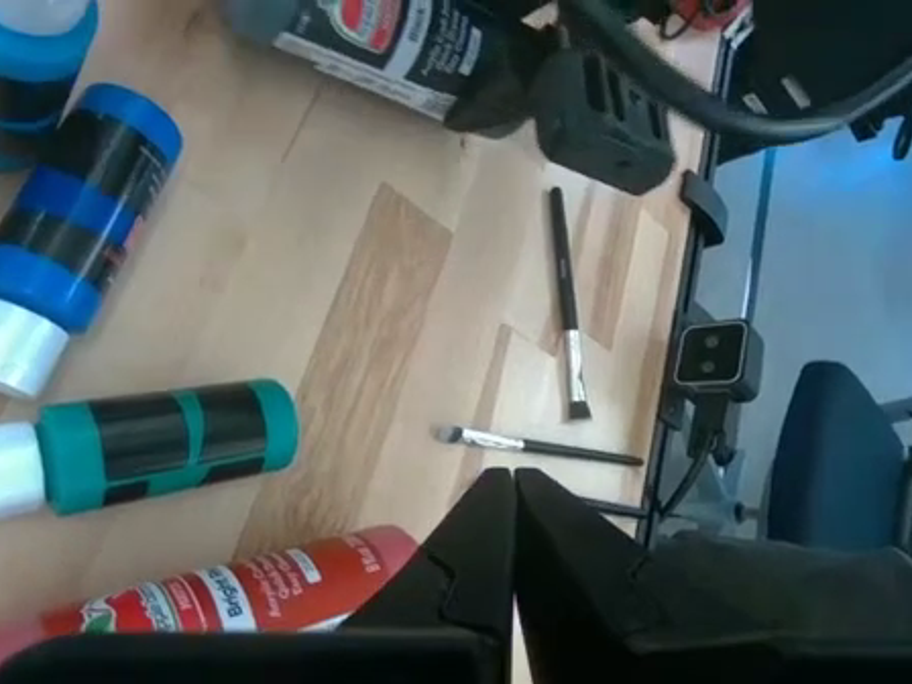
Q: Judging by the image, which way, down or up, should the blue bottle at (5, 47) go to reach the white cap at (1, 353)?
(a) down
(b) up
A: (a) down
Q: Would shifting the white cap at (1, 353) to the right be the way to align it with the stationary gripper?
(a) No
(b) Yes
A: (b) Yes
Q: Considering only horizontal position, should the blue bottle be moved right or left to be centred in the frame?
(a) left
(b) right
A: (b) right
